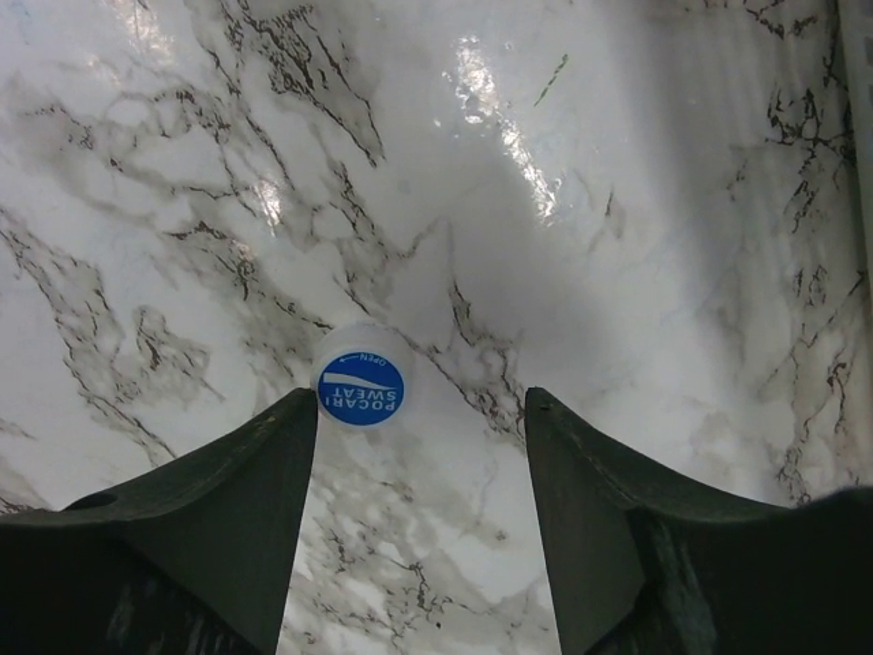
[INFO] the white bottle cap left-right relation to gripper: left
